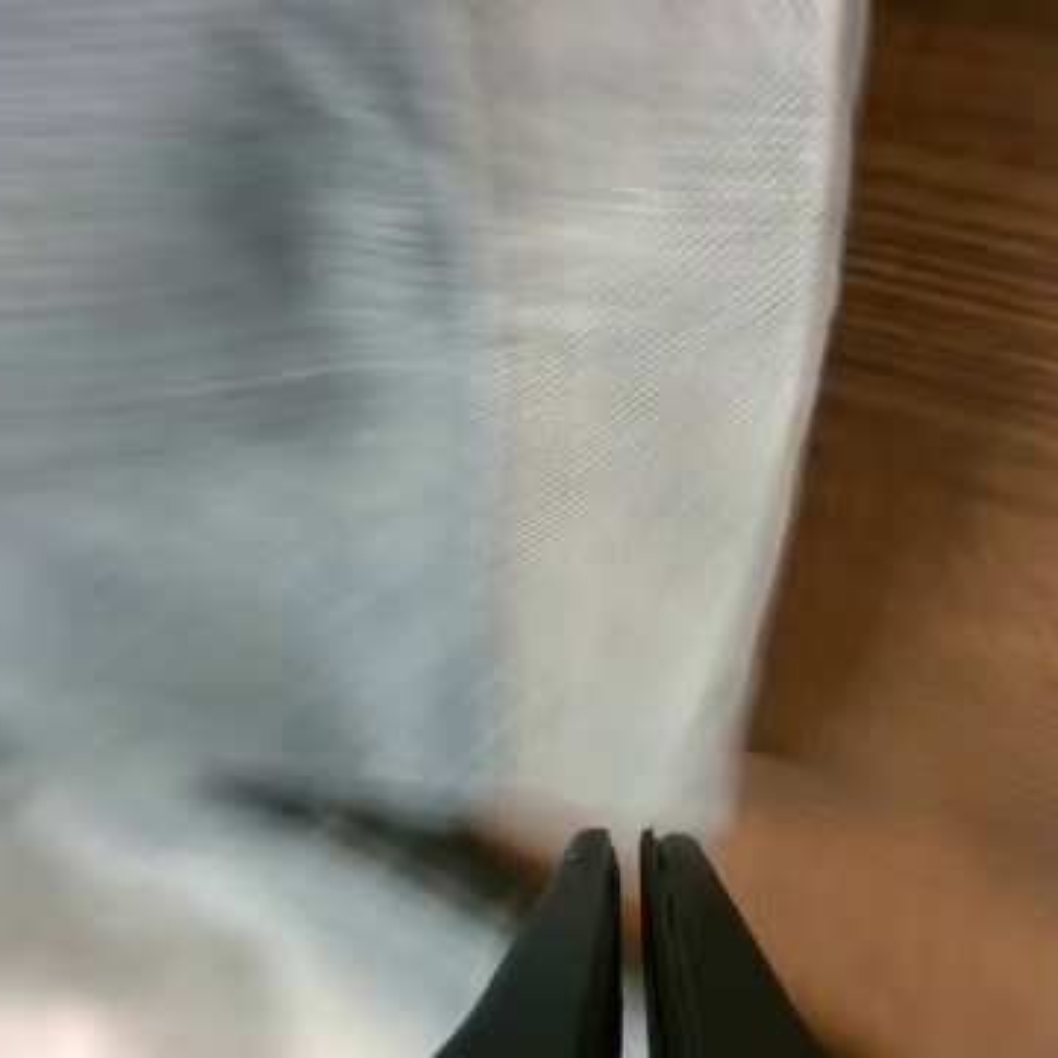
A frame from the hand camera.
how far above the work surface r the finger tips About 5.0 centimetres
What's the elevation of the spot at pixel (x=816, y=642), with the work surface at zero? About 0.0 centimetres
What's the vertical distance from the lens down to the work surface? About 12.4 centimetres
